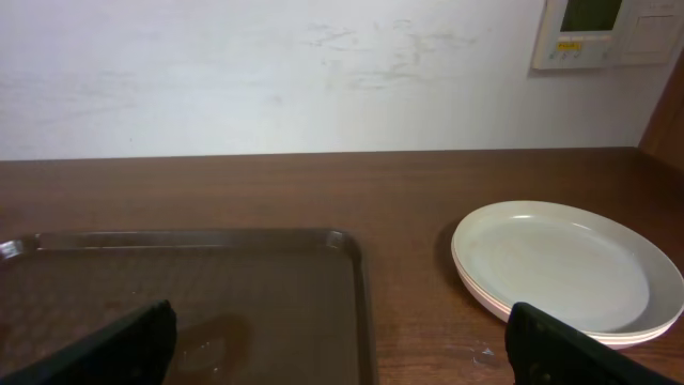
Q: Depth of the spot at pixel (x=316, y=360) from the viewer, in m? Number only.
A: 0.265
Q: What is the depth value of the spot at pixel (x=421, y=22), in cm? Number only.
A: 52.3
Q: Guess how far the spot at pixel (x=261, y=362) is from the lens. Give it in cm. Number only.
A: 26.5
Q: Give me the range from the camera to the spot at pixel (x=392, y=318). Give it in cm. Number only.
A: 30.2
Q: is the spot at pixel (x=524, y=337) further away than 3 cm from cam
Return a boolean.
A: True
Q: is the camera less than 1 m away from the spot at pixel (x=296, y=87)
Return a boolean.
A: True
